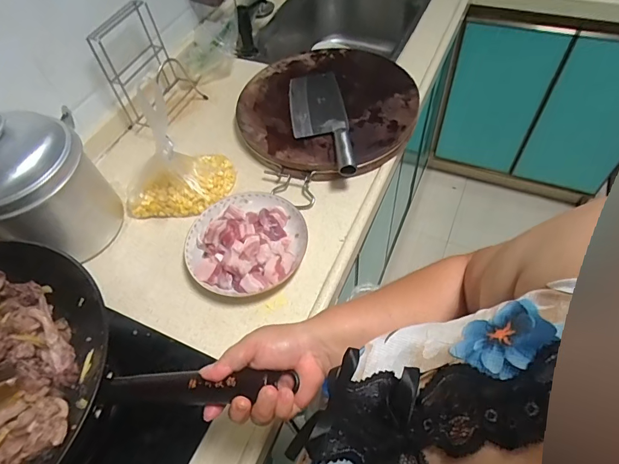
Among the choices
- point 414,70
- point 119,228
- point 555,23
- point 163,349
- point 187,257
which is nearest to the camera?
point 163,349

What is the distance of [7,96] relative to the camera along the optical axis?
692mm

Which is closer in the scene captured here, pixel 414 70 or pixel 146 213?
pixel 146 213

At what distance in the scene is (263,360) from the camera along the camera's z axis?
0.367m

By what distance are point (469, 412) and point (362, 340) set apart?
16.8 centimetres

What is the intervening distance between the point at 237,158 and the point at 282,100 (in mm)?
182

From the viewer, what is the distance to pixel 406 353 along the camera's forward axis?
0.911ft

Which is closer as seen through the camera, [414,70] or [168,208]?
[168,208]

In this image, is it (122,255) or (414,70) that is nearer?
(122,255)

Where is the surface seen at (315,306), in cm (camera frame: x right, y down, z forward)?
(1.0, 11.7, 61.2)

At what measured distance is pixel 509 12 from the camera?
123.0 centimetres

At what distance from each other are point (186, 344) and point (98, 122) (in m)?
0.546

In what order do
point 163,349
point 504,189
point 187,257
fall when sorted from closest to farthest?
point 163,349 → point 187,257 → point 504,189

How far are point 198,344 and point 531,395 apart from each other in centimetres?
48.6

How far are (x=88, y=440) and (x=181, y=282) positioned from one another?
9.95 inches

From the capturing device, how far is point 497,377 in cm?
21.5

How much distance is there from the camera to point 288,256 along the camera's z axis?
627 millimetres

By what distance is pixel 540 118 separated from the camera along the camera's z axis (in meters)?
1.425

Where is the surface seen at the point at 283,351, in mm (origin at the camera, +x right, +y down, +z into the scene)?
(-24, 111, 366)

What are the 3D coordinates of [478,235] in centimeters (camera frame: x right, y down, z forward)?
(77.7, 1.6, 180.1)

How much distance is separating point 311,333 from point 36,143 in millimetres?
503

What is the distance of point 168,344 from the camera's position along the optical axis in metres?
0.587

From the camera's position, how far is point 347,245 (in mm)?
657
